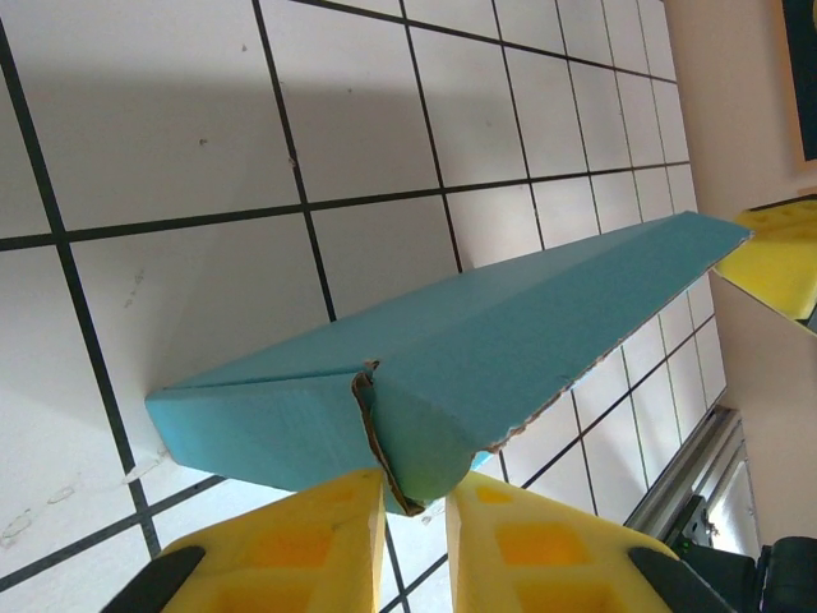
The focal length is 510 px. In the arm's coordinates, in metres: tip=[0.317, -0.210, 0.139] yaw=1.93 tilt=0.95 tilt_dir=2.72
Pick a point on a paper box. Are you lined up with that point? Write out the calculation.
Paper box: pixel (410, 386)
Going straight down, the gripper lands at: (318, 473)
Offset right in the picture ~ -0.004 m
Offset up in the picture ~ 0.020 m
Picture right, in the arm's axes = (cos(yaw), sin(yaw)) = (cos(1.93), sin(1.93)) = (-0.352, 0.936)
Picture up, in the arm's axes = (-sin(yaw), cos(yaw)) = (-0.936, -0.352)
Move = offset right * picture right + offset up * picture up = -0.004 * (-0.352, 0.936) + 0.020 * (-0.936, -0.352) = (-0.017, -0.011) m
New position = tip + move = (0.317, -0.210) + (-0.017, -0.011) = (0.300, -0.221) m
Distance to move = sqrt((-0.017)**2 + (-0.011)**2) = 0.02025 m
Lined up (within 0.02 m)? 0.02025 >= 0.02, so no
